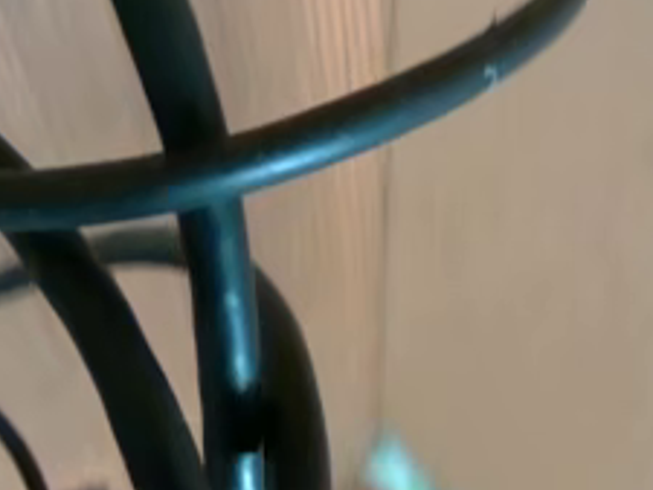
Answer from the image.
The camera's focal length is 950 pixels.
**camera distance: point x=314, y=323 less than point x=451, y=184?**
No

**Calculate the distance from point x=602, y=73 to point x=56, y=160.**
27.0 cm

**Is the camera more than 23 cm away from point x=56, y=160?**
Yes

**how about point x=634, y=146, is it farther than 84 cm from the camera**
No

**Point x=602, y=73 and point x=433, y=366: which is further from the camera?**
Point x=433, y=366

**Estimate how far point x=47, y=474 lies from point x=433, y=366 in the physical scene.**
34.0 cm

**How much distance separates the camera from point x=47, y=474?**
63.6 cm

